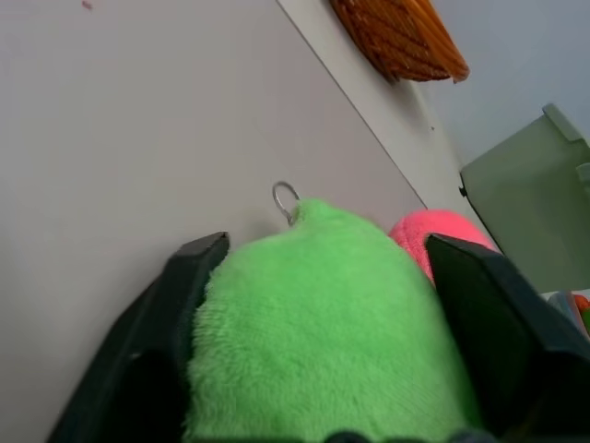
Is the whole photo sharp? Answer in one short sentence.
No, the image is rather soft, and the dark gripper fingers near the camera are blurry.

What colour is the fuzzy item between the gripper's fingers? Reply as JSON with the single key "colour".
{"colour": "green"}

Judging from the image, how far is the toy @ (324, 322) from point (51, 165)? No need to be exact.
7 cm

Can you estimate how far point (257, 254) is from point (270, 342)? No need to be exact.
2 cm

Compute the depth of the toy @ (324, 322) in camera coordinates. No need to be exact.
7 cm

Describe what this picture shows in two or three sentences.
A gripper with two dark fingers is around a fuzzy plush item that has a small loop at its top, above a plain pale surface. Another fuzzy item is partly hidden behind one finger. A woven basket-like object and a box-shaped container sit in the background.

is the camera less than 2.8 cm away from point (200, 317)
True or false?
False

